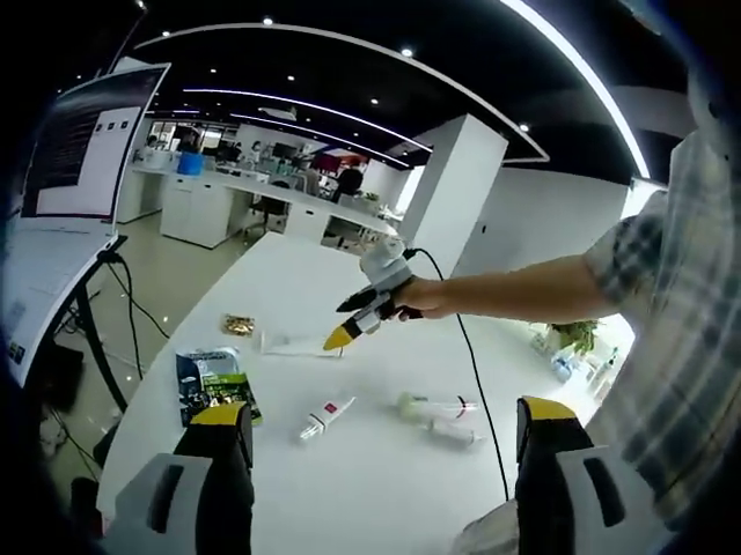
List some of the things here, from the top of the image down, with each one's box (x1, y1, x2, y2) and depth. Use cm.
- computer monitor: [272, 143, 298, 158]; 462.0 cm
- white desk: [137, 168, 397, 247]; 191.0 cm
- black office chair: [250, 180, 291, 235]; 286.8 cm
- white desk: [97, 234, 504, 555]; 24.5 cm
- brown snack packet: [221, 313, 255, 338]; 40.8 cm
- green potted plant: [548, 320, 599, 355]; 81.0 cm
- white tube: [300, 397, 355, 441]; 28.5 cm

